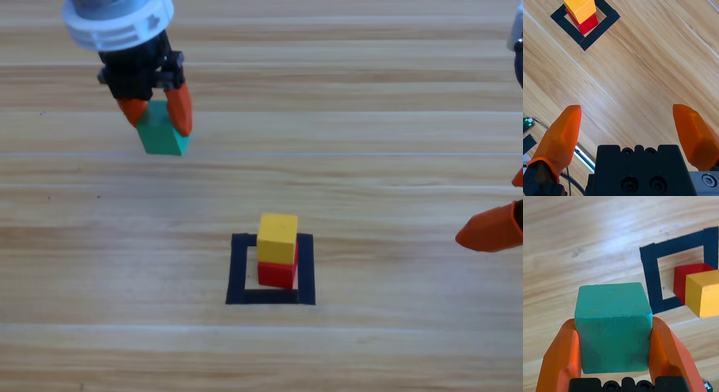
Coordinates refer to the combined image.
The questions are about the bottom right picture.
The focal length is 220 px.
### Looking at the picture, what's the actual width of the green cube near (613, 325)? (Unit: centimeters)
4.3 centimetres

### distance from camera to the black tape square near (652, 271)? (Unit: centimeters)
30.2 centimetres

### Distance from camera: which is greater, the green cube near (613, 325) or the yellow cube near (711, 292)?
the yellow cube

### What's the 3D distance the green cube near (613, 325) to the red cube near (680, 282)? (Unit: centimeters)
19.6 centimetres

